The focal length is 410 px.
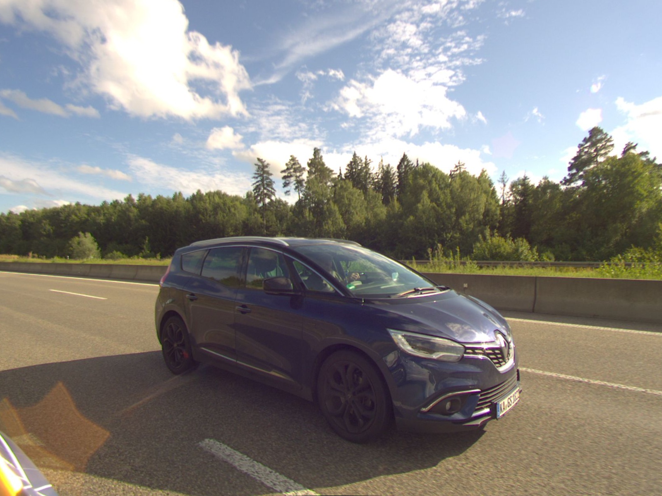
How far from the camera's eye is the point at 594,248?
46.9m

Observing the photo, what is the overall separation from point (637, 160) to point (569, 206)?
28.6 feet

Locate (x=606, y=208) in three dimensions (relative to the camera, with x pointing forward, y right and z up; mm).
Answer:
(49010, 33061, 4671)

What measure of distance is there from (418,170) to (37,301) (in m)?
60.7

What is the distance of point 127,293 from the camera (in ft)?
50.1

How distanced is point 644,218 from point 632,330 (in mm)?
49462

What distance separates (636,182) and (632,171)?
161 cm

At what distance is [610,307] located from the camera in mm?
8401

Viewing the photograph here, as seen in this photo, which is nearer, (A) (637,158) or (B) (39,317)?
(B) (39,317)

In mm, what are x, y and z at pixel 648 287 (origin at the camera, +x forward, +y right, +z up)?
(8109, 6327, -766)

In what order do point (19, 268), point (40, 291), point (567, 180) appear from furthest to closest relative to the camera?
point (567, 180), point (19, 268), point (40, 291)

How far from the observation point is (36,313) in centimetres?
1066

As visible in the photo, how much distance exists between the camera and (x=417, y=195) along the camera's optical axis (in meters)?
66.7

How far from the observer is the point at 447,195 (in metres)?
60.5

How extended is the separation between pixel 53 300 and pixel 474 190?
51.7 metres

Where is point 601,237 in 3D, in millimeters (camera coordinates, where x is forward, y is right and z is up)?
(46568, 30912, 1201)

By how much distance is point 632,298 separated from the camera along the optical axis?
27.1 feet

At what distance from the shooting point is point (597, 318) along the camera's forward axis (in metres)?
8.28

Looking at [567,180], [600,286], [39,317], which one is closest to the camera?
[600,286]

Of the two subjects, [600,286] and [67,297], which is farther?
[67,297]

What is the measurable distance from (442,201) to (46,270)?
160 feet

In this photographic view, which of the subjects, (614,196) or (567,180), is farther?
(567,180)

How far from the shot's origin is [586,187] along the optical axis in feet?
169
